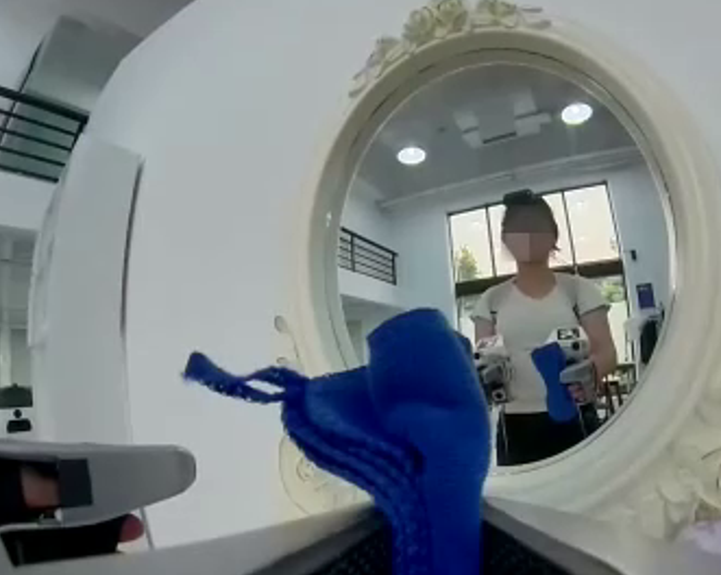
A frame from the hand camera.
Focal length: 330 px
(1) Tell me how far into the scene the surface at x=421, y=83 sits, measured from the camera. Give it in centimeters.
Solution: The surface at x=421, y=83 sits about 47.3 centimeters away.
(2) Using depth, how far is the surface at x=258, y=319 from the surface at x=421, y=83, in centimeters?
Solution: Estimated: 44.6 centimeters.
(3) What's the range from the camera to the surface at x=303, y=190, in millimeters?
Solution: I'd estimate 506 millimeters.
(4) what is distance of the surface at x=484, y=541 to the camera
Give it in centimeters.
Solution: It's 6.6 centimeters away.
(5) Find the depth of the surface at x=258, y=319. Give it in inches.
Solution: About 21.1 inches.
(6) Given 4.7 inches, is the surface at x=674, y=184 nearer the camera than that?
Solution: No.
